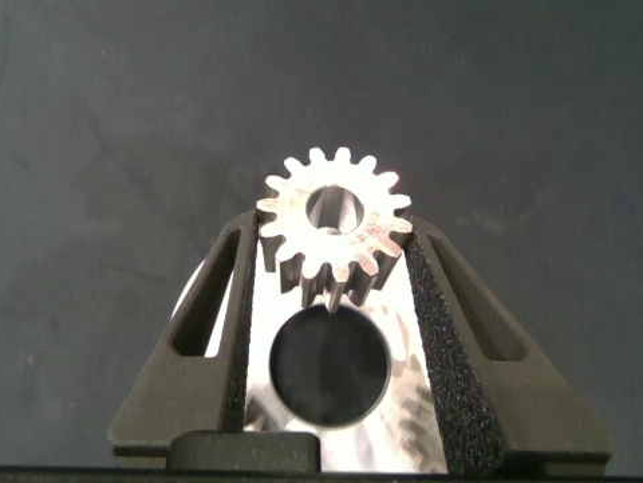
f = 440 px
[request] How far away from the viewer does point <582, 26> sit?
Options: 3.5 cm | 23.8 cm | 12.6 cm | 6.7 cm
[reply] 23.8 cm
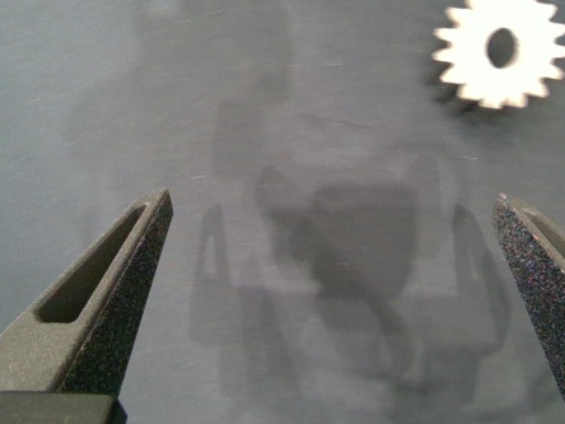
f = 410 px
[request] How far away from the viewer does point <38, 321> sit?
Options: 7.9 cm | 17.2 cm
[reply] 7.9 cm
